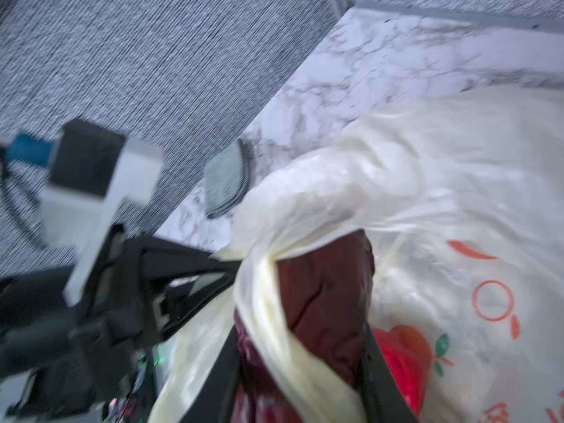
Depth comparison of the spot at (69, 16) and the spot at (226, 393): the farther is the spot at (69, 16).
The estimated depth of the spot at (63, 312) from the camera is 5.8 inches.
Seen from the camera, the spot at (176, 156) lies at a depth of 22.8 inches.
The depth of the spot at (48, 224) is 5.2 inches.
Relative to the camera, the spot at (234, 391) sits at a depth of 2.8 inches.
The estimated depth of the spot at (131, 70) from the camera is 18.0 inches.
